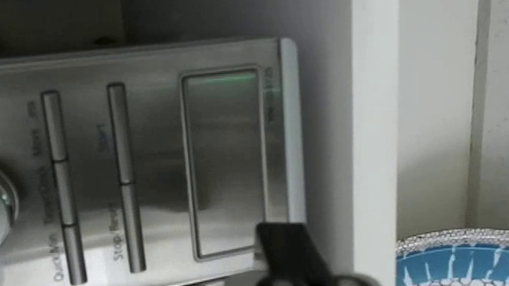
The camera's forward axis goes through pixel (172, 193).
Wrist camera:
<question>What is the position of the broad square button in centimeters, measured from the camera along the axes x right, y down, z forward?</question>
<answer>[1.9, -1.1, 20.7]</answer>
